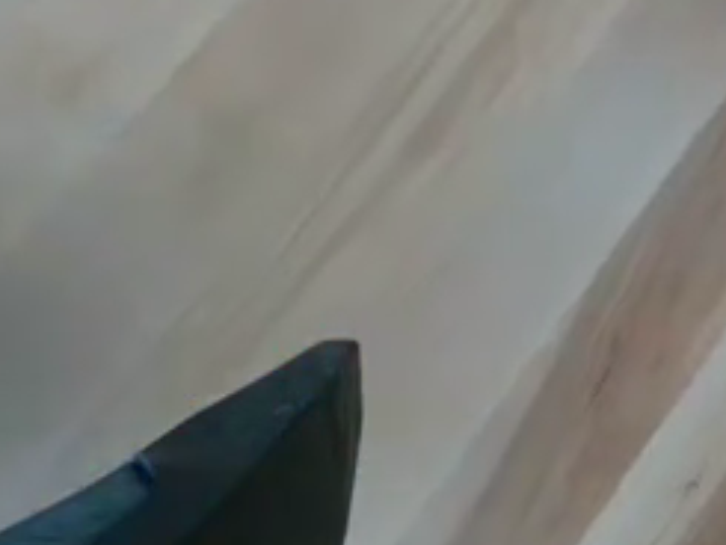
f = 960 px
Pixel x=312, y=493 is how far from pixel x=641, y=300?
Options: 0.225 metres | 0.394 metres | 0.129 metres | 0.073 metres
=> 0.225 metres
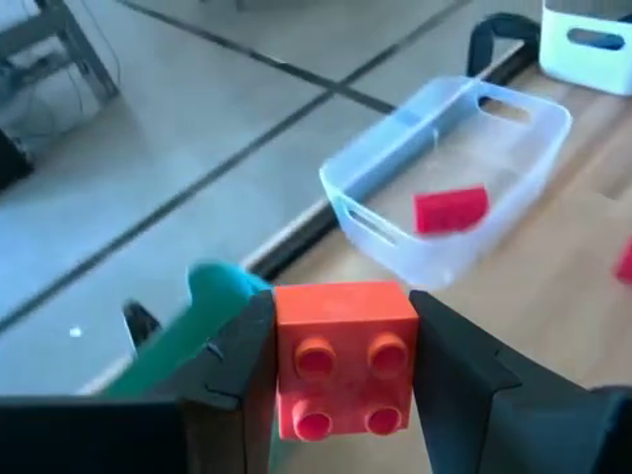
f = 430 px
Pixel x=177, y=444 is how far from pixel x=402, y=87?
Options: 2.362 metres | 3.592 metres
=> 2.362 metres
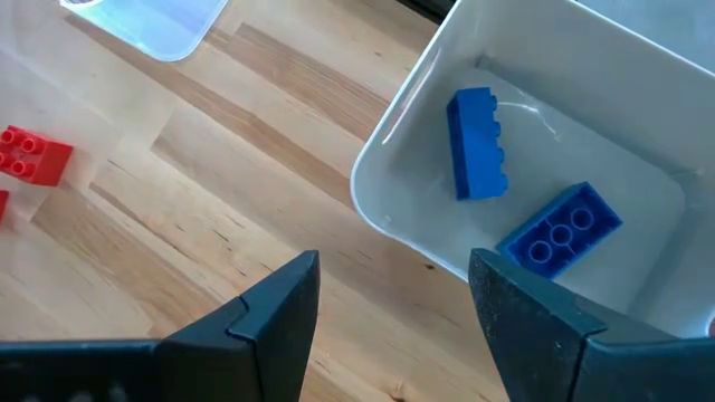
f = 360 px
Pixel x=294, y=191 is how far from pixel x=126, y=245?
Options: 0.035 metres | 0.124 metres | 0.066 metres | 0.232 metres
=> 0.124 metres
